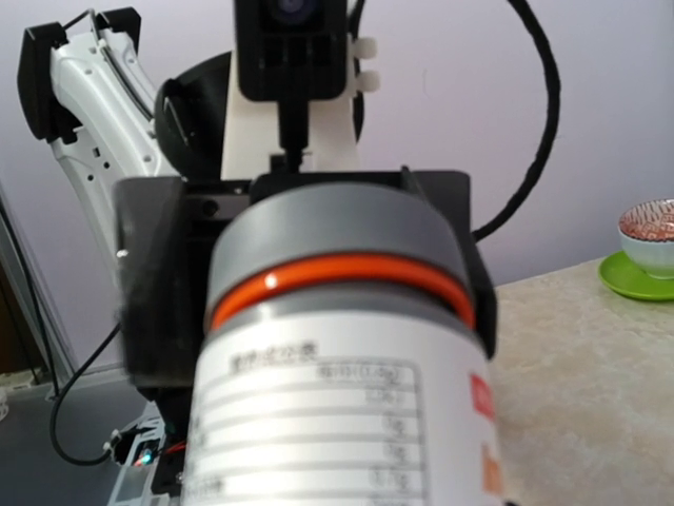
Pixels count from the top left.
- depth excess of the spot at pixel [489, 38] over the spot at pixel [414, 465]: 61.1 cm
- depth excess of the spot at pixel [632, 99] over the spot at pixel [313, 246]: 63.5 cm
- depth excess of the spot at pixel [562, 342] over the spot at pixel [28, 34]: 21.9 cm
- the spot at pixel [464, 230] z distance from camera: 13.1 cm
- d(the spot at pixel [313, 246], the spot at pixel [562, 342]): 56.5 cm
